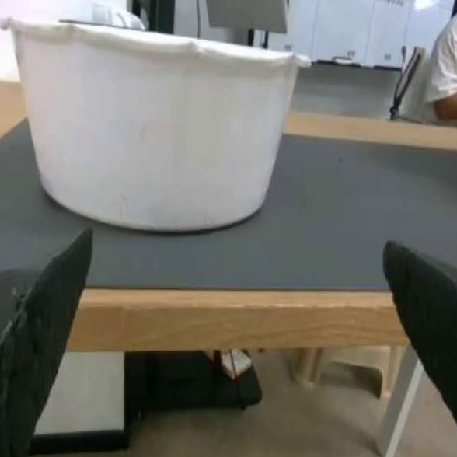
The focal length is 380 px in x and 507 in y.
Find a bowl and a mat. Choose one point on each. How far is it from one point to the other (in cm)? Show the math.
Bowl: pixel (154, 123), depth ≈ 23.4 cm
Mat: pixel (332, 212), depth ≈ 35.6 cm
Offset across the image ≈ 15.4 cm
Depth offset = 35.6 − 23.4 = 12.2 cm
Distance = √(offset across the image² + depth offset²) = √(15.4² + 12.2²) = 19.6 cm
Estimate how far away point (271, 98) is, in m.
0.262
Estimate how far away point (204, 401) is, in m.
1.212
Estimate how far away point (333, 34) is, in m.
2.827
